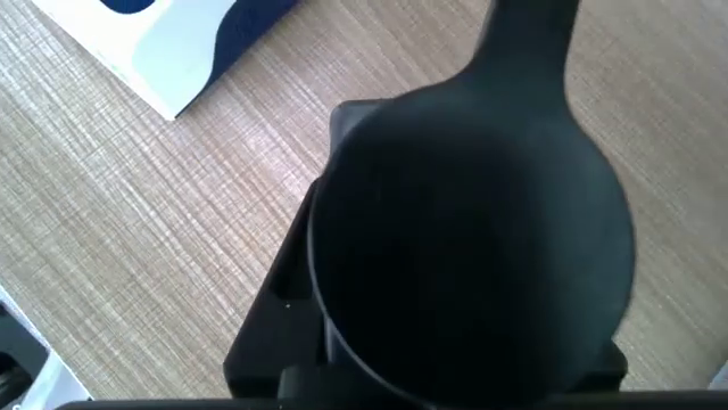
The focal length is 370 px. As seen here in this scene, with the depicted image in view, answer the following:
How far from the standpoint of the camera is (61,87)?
180 millimetres

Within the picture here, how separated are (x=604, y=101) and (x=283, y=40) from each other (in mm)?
168

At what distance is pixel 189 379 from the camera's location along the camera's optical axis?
0.537 ft

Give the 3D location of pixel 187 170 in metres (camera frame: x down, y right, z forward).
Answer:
(-0.016, -0.084, 0.178)

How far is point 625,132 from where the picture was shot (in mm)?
190

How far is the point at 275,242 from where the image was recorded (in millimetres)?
175

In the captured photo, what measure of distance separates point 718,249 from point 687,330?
44 millimetres

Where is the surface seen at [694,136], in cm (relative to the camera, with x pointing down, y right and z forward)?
(-3.4, 17.1, 19.0)

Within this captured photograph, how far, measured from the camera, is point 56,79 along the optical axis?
180 millimetres

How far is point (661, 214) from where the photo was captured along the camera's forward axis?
0.185 m

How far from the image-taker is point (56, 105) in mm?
179

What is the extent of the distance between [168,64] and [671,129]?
244 mm

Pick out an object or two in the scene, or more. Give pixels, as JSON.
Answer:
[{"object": "black bottle", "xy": [466, 251]}]

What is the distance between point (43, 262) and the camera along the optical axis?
0.549ft
